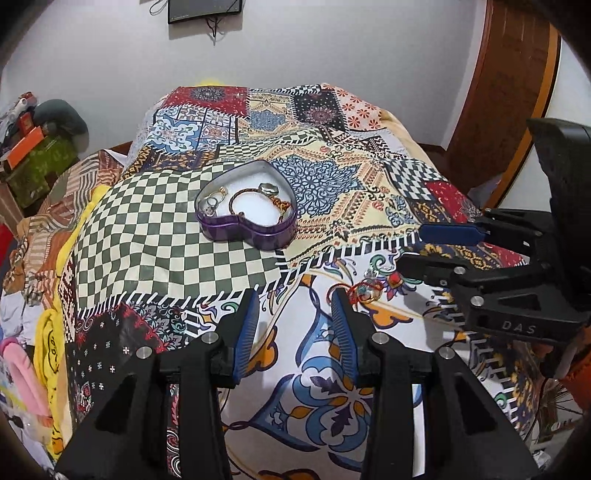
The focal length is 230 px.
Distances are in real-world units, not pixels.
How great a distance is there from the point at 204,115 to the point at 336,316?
1.790 ft

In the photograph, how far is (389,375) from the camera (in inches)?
2.29

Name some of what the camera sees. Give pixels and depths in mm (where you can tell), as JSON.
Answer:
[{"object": "brown cord bracelet", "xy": [255, 195]}, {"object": "patchwork bedspread", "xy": [332, 177], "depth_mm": 289}, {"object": "purple heart-shaped tin", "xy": [246, 230], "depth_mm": 205}]

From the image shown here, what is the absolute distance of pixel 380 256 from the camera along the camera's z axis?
0.612 ft

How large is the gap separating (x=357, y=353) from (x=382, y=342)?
0.011 metres

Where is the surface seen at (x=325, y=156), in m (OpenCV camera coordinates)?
(0.045, -0.125, 0.332)

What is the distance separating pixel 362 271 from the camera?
175 millimetres

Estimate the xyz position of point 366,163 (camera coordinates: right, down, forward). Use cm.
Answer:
(9.2, -9.9, 28.0)

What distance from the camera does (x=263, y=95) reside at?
0.594 m

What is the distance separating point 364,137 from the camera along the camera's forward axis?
1.881 feet

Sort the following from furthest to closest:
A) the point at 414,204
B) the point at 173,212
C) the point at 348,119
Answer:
the point at 348,119, the point at 414,204, the point at 173,212

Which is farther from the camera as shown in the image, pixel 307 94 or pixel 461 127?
pixel 461 127

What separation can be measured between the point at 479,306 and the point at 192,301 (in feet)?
0.662

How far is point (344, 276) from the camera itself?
0.168 metres

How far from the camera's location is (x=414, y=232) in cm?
20.9

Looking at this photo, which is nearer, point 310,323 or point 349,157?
point 310,323

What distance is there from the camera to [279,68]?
108.3cm

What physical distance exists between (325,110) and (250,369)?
69.3 cm
